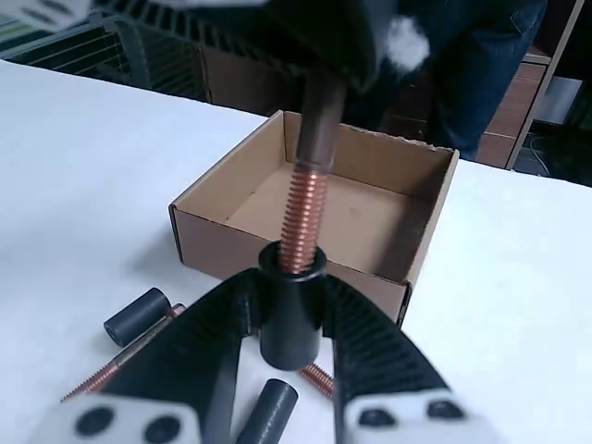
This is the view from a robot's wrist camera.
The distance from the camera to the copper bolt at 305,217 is 117 millimetres.
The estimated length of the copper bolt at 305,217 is 56 millimetres.
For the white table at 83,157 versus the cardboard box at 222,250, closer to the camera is the cardboard box.
